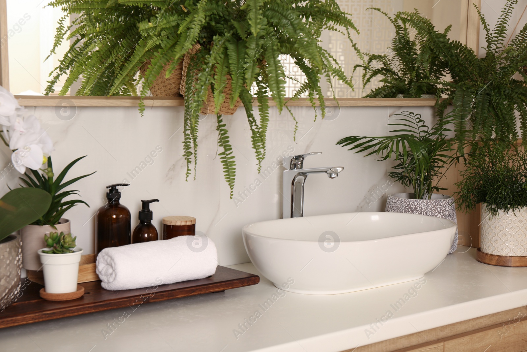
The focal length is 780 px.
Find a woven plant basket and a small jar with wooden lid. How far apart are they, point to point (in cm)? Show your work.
Woven plant basket: at (209, 95), depth ~ 185.2 cm
Small jar with wooden lid: at (179, 226), depth ~ 190.5 cm
Gap across the image ~ 32.6 cm
Depth gap = 190.5 - 185.2 = 5.3 cm
Total distance = sqrt(gap across the image**2 + depth gap**2) = sqrt(32.6**2 + 5.3**2) = 33.0 cm
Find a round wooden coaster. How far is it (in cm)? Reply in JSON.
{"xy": [62, 295], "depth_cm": 164.0}
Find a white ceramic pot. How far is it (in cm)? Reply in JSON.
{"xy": [425, 208], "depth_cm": 215.6}
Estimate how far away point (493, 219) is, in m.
2.113
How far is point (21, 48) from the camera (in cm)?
189.0
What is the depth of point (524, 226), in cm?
208.6
